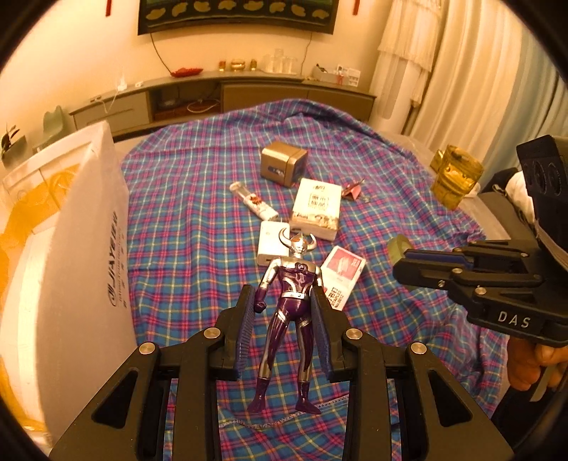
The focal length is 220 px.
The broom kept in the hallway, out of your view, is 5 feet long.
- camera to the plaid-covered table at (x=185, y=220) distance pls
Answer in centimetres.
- 24.4 cm
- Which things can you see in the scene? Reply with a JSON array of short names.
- ["toy figure", "small boxes", "tablecloth", "large white container", "curtains", "television", "low cabinet", "gripper", "person's hand"]
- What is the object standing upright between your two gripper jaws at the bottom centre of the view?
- A horned toy action figure
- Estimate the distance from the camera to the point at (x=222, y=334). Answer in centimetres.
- 7.7 cm
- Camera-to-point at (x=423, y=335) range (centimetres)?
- 15.6 cm
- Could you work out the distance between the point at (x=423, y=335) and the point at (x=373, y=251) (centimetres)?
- 11.6 cm
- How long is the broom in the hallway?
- 5 feet
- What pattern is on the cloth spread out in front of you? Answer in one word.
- Plaid
